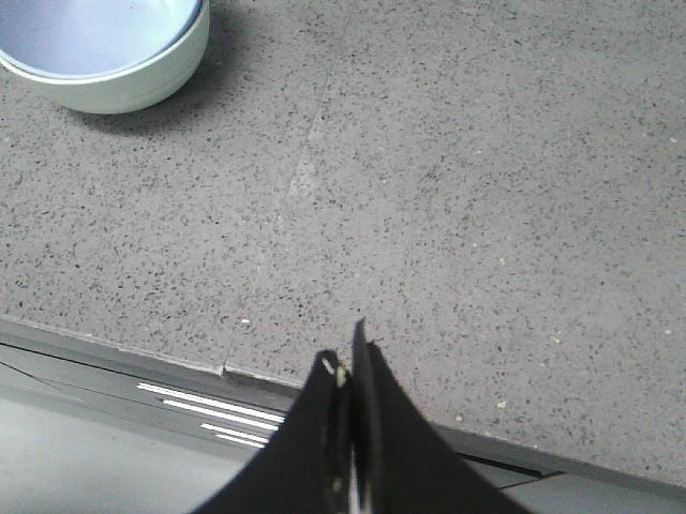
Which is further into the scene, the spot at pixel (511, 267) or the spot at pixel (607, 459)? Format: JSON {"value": "spot at pixel (511, 267)"}
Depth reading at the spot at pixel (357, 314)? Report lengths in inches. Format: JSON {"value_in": 11.0}
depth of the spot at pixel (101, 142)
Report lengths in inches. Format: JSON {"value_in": 13.4}
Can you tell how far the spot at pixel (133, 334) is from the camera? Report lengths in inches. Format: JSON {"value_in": 11.0}
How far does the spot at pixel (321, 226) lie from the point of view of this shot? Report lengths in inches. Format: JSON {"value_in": 12.0}
